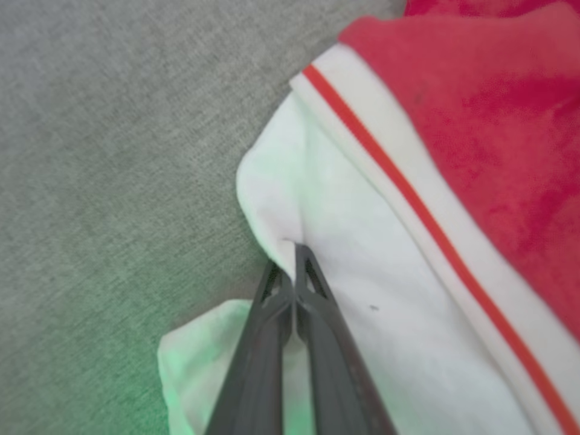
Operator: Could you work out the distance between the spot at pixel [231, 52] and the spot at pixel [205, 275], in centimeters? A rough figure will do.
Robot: Around 8 cm.
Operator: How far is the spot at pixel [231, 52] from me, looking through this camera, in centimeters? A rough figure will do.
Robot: Around 10 cm.
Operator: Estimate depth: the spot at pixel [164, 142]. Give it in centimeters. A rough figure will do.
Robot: Depth: 10 cm.
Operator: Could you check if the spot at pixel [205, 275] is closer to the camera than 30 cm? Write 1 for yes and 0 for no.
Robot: 1
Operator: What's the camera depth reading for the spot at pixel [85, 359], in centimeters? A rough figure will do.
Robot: It's 10 cm away.
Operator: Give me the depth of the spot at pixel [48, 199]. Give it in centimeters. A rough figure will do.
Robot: It's about 10 cm away.
